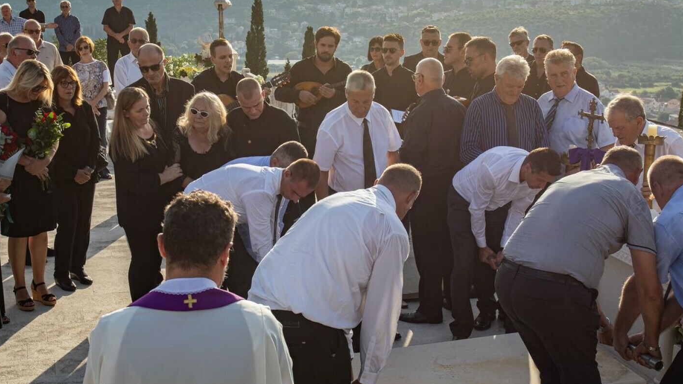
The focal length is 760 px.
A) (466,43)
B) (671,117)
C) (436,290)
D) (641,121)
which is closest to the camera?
(641,121)

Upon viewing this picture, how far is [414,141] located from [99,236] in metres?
4.22

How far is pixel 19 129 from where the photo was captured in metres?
5.90

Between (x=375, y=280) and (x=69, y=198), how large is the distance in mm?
3890

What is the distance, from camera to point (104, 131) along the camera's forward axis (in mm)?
11730

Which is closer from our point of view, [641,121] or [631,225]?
[631,225]

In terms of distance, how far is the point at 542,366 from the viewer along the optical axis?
4029 mm

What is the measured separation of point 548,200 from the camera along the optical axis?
392cm

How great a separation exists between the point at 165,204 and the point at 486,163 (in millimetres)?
2431

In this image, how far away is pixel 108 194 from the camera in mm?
10403

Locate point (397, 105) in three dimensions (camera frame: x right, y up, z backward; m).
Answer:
(0.61, 0.94, -8.26)

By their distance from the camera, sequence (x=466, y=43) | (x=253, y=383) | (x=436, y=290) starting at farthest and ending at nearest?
(x=466, y=43) > (x=436, y=290) > (x=253, y=383)

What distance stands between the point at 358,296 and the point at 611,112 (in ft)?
8.73

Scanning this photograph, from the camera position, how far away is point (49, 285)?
6.86 metres

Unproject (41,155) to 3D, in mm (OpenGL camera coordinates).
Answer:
(-2388, 290, -5929)

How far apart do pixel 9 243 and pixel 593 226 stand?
464cm

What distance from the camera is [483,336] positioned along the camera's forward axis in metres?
5.82

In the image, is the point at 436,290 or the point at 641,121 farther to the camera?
the point at 436,290

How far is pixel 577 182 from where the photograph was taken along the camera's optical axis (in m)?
3.88

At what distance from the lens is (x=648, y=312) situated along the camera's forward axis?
12.8 ft

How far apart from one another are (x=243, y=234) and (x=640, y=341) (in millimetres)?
2455

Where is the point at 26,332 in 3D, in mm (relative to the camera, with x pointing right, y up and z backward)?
(-2458, -1098, -5827)

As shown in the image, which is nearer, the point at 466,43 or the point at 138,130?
the point at 138,130
